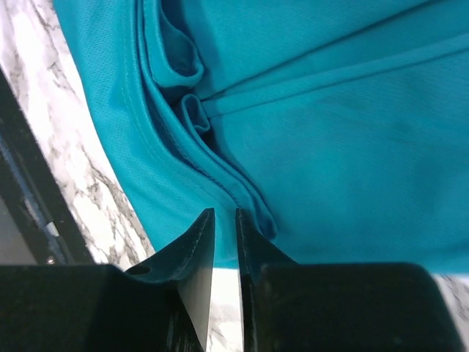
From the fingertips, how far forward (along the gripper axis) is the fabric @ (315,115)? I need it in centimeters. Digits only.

2.3

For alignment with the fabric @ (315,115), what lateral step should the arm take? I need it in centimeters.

right: 4.2

